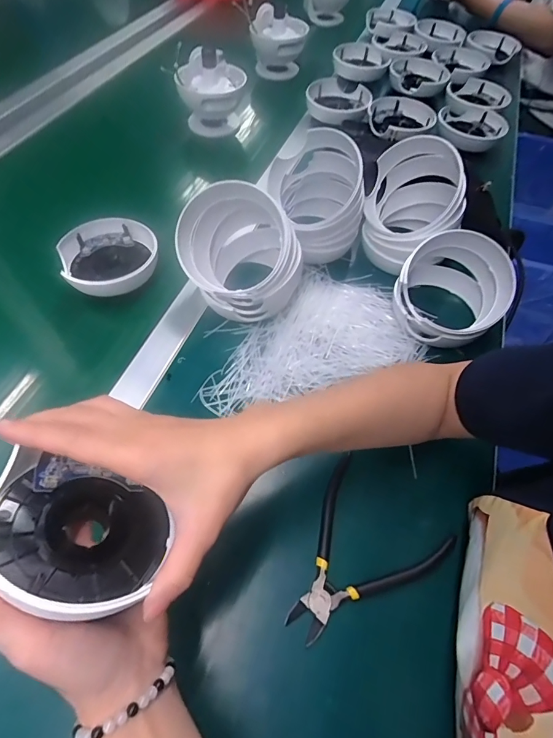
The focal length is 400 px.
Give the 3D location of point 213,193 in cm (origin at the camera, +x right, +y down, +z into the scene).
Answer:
(-6.5, -18.2, 41.5)

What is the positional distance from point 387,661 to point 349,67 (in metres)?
0.983

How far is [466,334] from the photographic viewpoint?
1.450ft

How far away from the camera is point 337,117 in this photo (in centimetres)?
69.4

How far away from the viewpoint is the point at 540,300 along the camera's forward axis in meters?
0.834

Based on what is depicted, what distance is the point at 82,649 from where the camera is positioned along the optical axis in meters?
0.196

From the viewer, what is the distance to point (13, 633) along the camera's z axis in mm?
185

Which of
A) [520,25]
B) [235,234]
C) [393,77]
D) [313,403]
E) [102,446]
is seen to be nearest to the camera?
[102,446]

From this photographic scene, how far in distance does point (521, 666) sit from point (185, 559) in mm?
194

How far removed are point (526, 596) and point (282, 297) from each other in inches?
13.43

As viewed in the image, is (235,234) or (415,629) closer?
(415,629)

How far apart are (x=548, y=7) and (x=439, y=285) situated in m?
0.924

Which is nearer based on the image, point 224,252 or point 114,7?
point 224,252

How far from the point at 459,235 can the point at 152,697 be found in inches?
19.34

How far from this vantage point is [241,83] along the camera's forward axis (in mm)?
666

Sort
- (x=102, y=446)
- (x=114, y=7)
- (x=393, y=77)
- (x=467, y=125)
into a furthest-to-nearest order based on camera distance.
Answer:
(x=114, y=7) → (x=393, y=77) → (x=467, y=125) → (x=102, y=446)

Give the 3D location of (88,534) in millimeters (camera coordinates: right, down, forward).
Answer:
(-125, 110, 266)

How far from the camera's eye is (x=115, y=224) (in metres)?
0.517

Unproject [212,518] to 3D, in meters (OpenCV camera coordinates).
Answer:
(-0.035, 0.082, 0.219)

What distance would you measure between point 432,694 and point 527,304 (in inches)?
30.90

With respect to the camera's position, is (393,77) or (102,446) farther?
(393,77)

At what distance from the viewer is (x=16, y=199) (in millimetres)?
876

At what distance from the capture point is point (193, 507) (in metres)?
0.218
